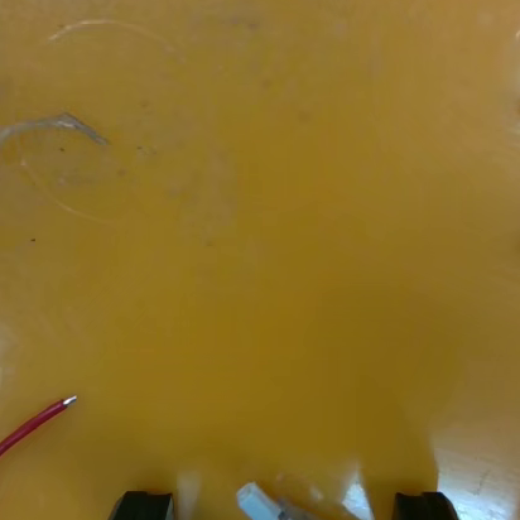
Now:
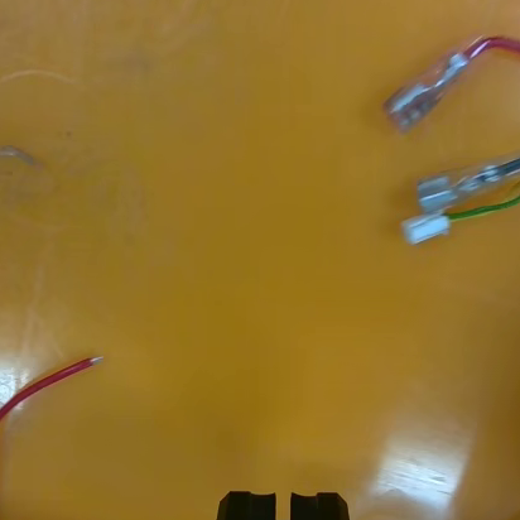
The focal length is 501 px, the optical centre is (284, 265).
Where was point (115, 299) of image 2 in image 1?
[181, 318]
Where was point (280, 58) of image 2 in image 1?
[426, 28]
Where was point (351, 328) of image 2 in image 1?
[469, 369]
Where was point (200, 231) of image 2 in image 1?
[298, 239]
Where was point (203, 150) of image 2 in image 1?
[316, 137]
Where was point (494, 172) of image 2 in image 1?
out of view
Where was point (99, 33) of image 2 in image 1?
out of view
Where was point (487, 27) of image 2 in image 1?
out of view
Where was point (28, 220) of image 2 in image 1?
[80, 211]
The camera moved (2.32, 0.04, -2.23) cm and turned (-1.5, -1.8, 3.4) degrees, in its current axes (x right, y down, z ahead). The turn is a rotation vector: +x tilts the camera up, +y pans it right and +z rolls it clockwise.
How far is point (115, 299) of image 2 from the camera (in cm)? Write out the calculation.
In image 1: (181, 318)
Lens distortion: small
Without the rotation = (181, 318) rotated by (1.5, 1.8, -3.4) degrees = (200, 310)
Parallax in x = 200 - 115 = 85 px
Pixels from centre = 200 - 284 = -84 px
Depth = (focal length * move right - pixels from centre * move ahead) / parallax = (501 * 2.32 - (-84) * (-2.23)) / 85 = (1162.32 - 187.32) / 85 = 975 / 85 = 11.5 cm
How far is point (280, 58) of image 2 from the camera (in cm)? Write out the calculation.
In image 1: (426, 28)
Lens distortion: small
Without the rotation = (426, 28) rotated by (1.5, 1.8, -3.4) degrees = (430, 1)
Parallax in x = 430 - 280 = 150 px
Pixels from centre = 430 - 284 = 146 px
Depth = (focal length * move right - pixels from centre * move ahead) / parallax = (501 * 2.32 - 146 * (-2.23)) / 150 = (1162.32 - (-325.58)) / 150 = 1487.9 / 150 = 9.9 cm
